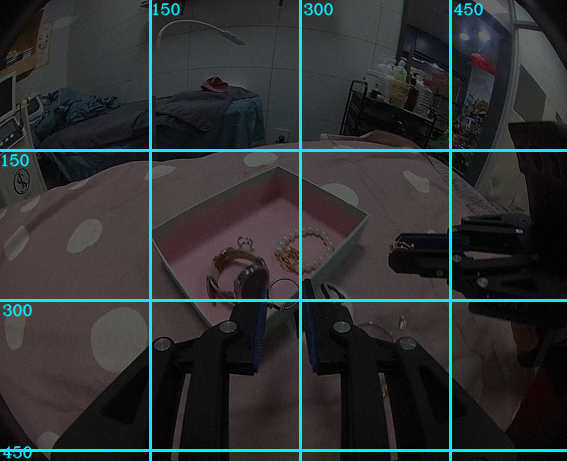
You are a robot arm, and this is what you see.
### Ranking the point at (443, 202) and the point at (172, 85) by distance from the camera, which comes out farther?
point at (172, 85)

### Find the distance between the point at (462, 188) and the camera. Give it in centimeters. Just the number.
45.0

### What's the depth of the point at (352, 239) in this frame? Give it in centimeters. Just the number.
22.0

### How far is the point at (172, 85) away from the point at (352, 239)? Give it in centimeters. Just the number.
165.6

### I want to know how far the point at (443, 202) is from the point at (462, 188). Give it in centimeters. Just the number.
22.9

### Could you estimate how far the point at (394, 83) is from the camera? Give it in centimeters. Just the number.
68.4

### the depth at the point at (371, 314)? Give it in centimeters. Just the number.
19.4

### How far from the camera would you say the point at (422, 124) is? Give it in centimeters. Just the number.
73.7

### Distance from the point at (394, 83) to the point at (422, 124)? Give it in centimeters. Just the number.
21.7

